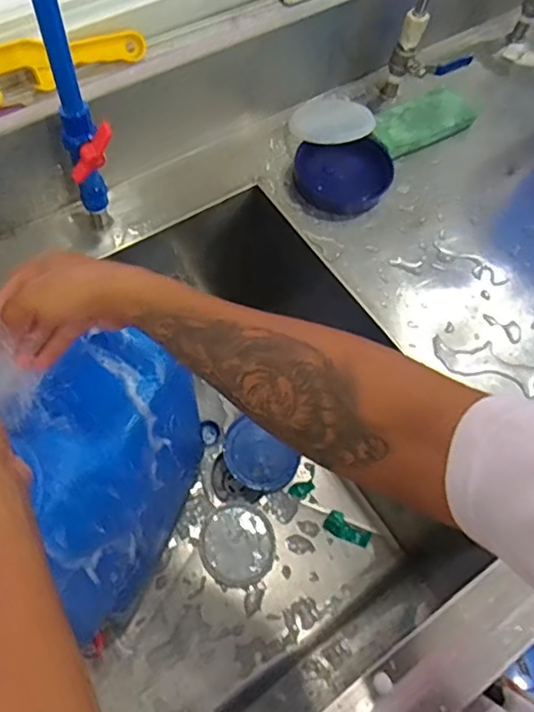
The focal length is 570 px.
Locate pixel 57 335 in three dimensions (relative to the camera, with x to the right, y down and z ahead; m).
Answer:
(-0.178, -0.019, 0.464)

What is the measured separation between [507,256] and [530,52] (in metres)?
0.478

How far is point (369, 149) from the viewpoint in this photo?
0.717 meters

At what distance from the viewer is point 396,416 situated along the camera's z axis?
0.334m

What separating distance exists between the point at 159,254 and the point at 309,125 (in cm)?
40.6

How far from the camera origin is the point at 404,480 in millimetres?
344

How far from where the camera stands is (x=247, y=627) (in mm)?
863

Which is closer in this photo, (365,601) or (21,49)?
(21,49)

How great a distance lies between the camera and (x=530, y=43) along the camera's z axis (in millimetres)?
918

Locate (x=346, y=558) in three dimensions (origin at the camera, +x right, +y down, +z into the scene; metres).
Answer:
(0.108, 0.280, 0.911)

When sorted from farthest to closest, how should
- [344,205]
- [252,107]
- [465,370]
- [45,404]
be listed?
[252,107] → [344,205] → [465,370] → [45,404]

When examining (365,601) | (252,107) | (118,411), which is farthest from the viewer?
(365,601)

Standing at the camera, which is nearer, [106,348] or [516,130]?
[106,348]

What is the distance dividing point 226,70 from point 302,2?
14.4cm

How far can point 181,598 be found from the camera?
86.4 cm

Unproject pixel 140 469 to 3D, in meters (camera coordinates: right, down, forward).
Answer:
(-0.135, 0.113, 0.612)

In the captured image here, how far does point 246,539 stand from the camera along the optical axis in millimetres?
902

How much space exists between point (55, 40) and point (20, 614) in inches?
16.25

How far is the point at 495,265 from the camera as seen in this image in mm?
682

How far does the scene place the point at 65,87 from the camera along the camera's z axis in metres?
0.459

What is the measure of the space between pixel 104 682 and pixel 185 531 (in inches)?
8.13

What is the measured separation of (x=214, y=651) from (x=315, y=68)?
0.809m

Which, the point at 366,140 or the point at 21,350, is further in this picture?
the point at 366,140
